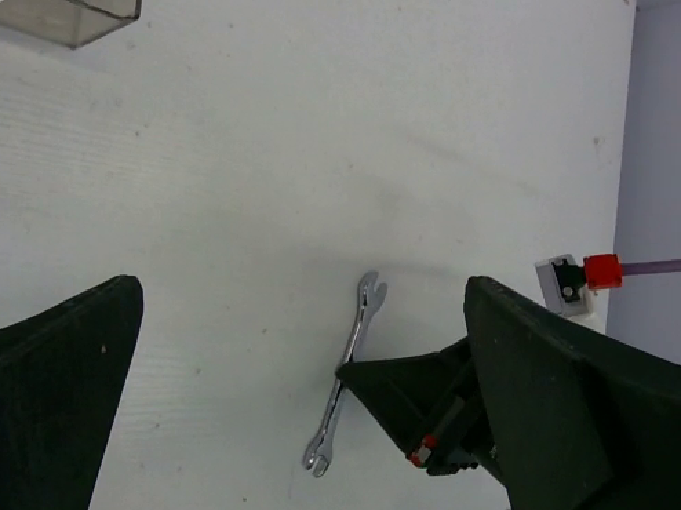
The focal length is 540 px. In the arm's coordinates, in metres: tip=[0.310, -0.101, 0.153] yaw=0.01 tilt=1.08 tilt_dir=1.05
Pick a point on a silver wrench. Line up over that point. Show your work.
Silver wrench: pixel (371, 295)
Where the gripper would land: (88, 257)
Error right in the image ≈ 0.210 m
Error up in the image ≈ -0.040 m
Image right, in the arm's axes = (cos(yaw), sin(yaw)) = (cos(0.01), sin(0.01)) = (1.000, 0.010)
Image up, in the arm's axes = (-sin(yaw), cos(yaw)) = (-0.010, 1.000)
Move = error right × image right + error up × image up = 0.210 × (1.000, 0.010) + (-0.040) × (-0.010, 1.000) = (0.210, -0.038) m
New position = tip + move = (0.310, -0.101) + (0.210, -0.038) = (0.520, -0.139) m
Length of the move = √(0.210² + (-0.038)²) = 0.213 m
Lined up to begin with (within 0.02 m)? 0.213 ≥ 0.02, so no
